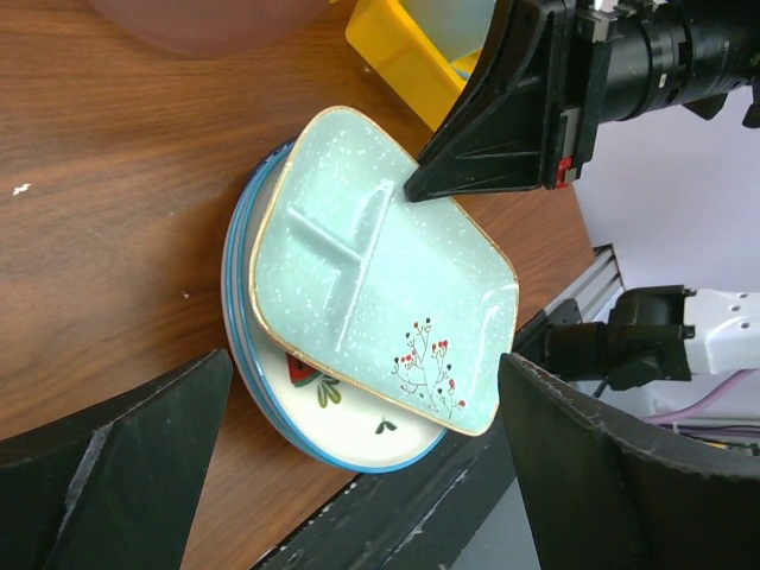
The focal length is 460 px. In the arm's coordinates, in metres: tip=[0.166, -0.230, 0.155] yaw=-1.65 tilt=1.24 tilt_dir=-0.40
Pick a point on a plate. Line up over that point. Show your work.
Plate: at (384, 290)
Where the gripper would land: (188, 386)
Offset right in the image ~ 0.089 m
Offset up in the image ~ 0.059 m
Image right, in the arm's axes = (cos(yaw), sin(yaw)) = (cos(-1.65), sin(-1.65)) = (-0.079, -0.997)
Image up, in the arm's axes = (-sin(yaw), cos(yaw)) = (0.997, -0.079)
Move = offset right * image right + offset up * image up = 0.089 * (-0.079, -0.997) + 0.059 * (0.997, -0.079) = (0.052, -0.093) m
New position = tip + move = (0.166, -0.230) + (0.052, -0.093) = (0.218, -0.323) m
Distance to move = sqrt(0.052**2 + (-0.093)**2) = 0.107 m
Lined up to begin with (within 0.02 m)? 0.107 >= 0.02, so no
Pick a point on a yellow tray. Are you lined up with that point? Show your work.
Yellow tray: at (381, 32)
Where the gripper would land: (188, 386)
Offset right in the image ~ 0.100 m
Offset up in the image ~ 0.272 m
Image right, in the arm's axes = (cos(yaw), sin(yaw)) = (cos(-1.65), sin(-1.65)) = (-0.079, -0.997)
Image up, in the arm's axes = (-sin(yaw), cos(yaw)) = (0.997, -0.079)
Move = offset right * image right + offset up * image up = 0.100 * (-0.079, -0.997) + 0.272 * (0.997, -0.079) = (0.263, -0.121) m
New position = tip + move = (0.166, -0.230) + (0.263, -0.121) = (0.429, -0.351) m
Distance to move = sqrt(0.263**2 + (-0.121)**2) = 0.289 m
Lined up (within 0.02 m)? 0.289 >= 0.02, so no
